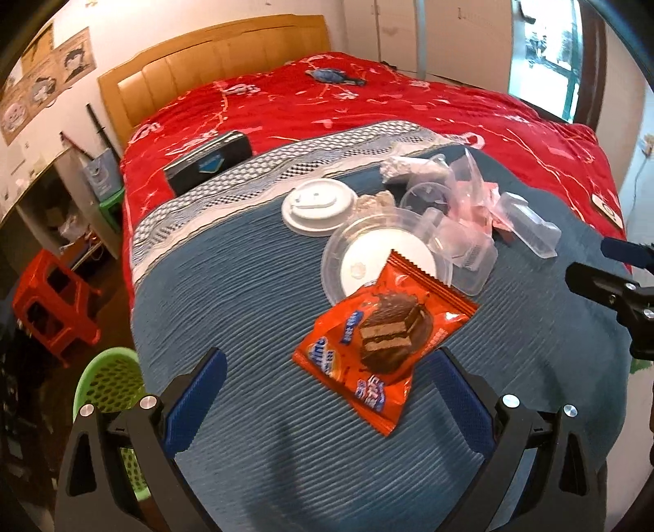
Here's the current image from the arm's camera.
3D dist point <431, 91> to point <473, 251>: 110.6 centimeters
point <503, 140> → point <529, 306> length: 53.9 centimeters
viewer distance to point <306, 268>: 24.3 centimeters
